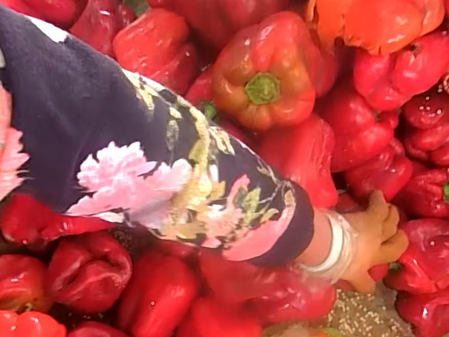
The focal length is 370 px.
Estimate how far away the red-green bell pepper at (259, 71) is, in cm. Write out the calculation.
Edge pixels: (265, 20), (265, 132)
Actual span ≈ 11.4 cm
Span in the image = 132 − 20 = 112 px
Depth = focal length × actual span ÷ span in the image = 370 × 11.4 ÷ 112 = 37.7 cm
